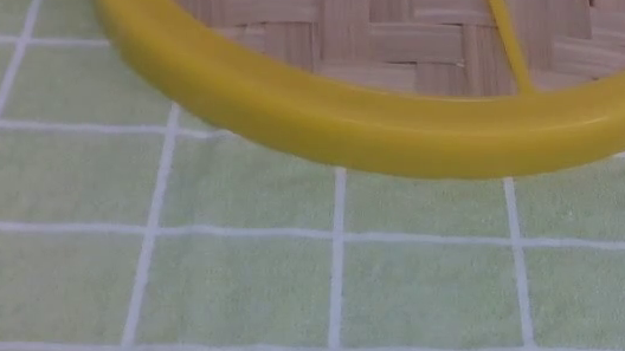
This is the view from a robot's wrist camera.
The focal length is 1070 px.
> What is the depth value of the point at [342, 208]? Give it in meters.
0.291 m
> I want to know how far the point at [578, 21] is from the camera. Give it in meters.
0.320 m
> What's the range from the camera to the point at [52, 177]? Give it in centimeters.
29.8 cm
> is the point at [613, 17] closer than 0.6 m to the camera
yes
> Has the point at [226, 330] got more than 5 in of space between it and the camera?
yes
